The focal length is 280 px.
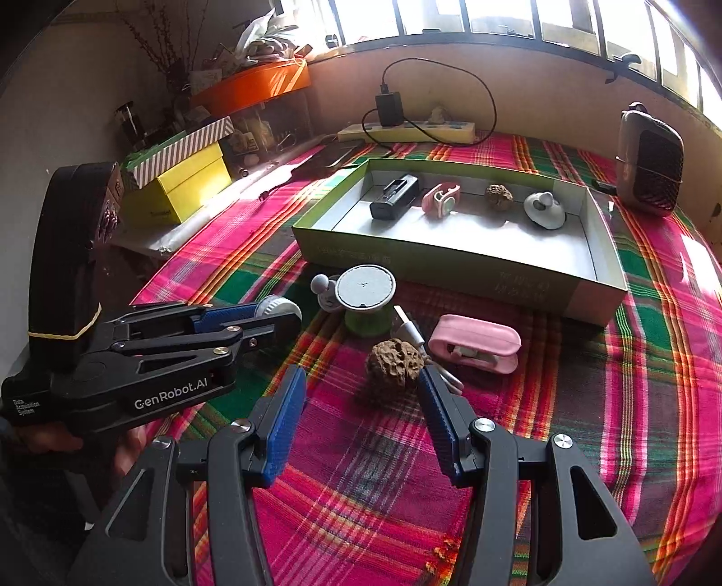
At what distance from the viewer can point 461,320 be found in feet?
0.46

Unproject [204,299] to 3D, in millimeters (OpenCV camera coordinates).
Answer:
(-146, -3, 234)

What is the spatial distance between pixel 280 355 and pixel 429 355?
0.307ft

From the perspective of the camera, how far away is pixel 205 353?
102mm

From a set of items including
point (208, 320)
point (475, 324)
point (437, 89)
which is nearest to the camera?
point (475, 324)

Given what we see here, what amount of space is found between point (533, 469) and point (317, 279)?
0.489 ft

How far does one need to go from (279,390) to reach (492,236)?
20.2cm

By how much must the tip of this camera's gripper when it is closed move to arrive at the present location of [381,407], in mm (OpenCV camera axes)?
(11, 19, 9)

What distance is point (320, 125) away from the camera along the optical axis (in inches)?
23.63

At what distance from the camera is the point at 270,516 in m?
0.10

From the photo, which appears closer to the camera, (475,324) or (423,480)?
(423,480)

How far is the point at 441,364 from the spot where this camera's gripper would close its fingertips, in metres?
0.05

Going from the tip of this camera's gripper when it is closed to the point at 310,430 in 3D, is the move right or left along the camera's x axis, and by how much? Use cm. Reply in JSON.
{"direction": "left", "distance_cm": 2.7}

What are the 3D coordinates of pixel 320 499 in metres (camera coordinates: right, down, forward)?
(-0.019, 0.096, 0.109)

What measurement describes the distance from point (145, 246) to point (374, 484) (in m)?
0.51

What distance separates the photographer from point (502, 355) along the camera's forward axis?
0.12 m

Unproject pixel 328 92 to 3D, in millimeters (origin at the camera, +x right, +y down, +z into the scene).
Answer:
(-73, -504, 525)

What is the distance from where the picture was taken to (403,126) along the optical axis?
42.4cm

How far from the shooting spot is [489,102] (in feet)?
1.30

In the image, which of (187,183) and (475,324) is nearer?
(475,324)

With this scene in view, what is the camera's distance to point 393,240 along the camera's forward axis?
0.17m

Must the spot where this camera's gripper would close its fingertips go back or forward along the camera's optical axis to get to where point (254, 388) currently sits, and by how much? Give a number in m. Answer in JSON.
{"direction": "forward", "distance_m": 0.031}

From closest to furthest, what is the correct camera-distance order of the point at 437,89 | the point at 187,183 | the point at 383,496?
the point at 383,496, the point at 187,183, the point at 437,89

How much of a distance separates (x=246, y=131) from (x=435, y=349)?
599 mm

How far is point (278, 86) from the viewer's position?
0.42 meters

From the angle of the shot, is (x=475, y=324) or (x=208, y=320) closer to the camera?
(x=475, y=324)

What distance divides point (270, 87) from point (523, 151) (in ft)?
1.58
